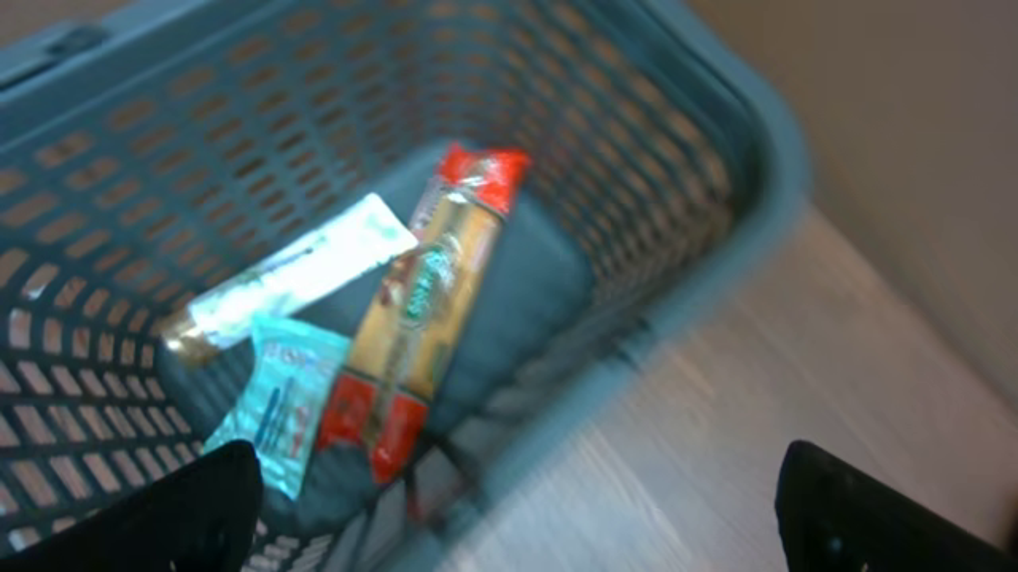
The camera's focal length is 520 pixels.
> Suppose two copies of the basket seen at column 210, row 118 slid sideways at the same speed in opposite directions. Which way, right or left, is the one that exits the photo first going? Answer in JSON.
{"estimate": "left"}
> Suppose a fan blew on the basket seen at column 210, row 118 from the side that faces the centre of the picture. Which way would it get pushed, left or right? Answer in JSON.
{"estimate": "left"}
